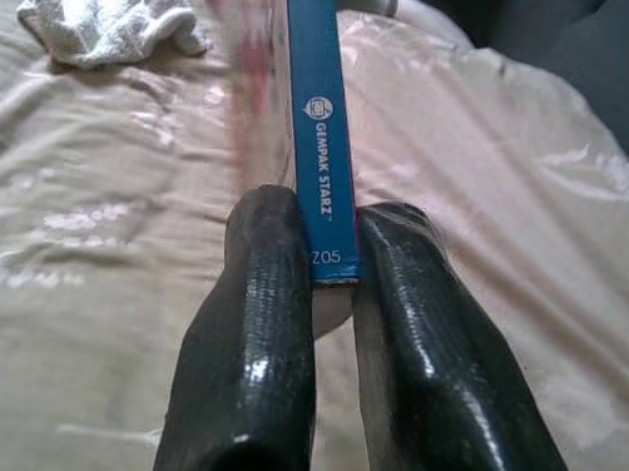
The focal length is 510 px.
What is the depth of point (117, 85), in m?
0.517
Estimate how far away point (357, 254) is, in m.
0.085
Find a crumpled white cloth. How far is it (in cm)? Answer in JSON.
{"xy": [109, 18], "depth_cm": 54.3}
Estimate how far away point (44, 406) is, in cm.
30.9
